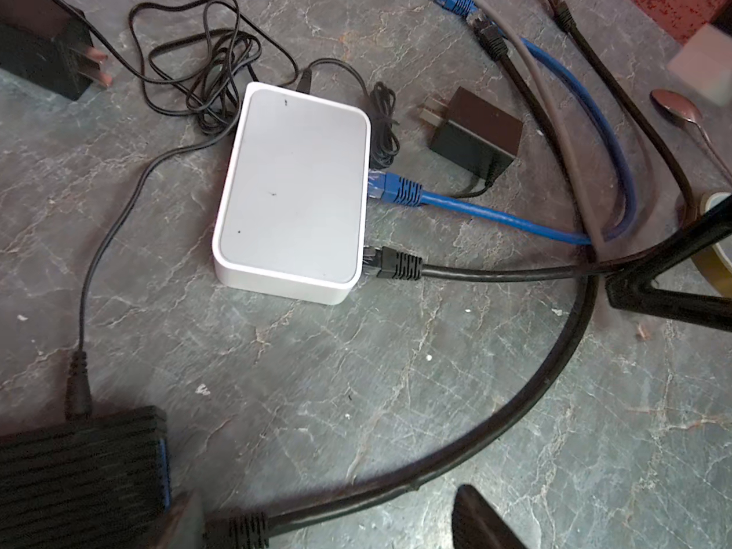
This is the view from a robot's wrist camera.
I'm wondering whether the white box @ (290, 222) is less wide than 3 centimetres. (yes/no)
No
Tell me how long the white box @ (290, 222) is, end to end.
10.5 centimetres
How far is the plug @ (27, 36) located from the white box @ (290, 222)?
14.5 centimetres
